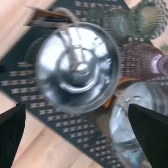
[request] Please state the horizontal and vertical adjustment that aligns the gripper's axis with the silver holder near column 75, row 70.
[reply] 0.1 centimetres to the left and 2.3 centimetres up, roughly.
[request] Along the approach vector, what's the offset from the TCP to the silver holder near column 75, row 70?
[reply] Looks like 3.3 centimetres.
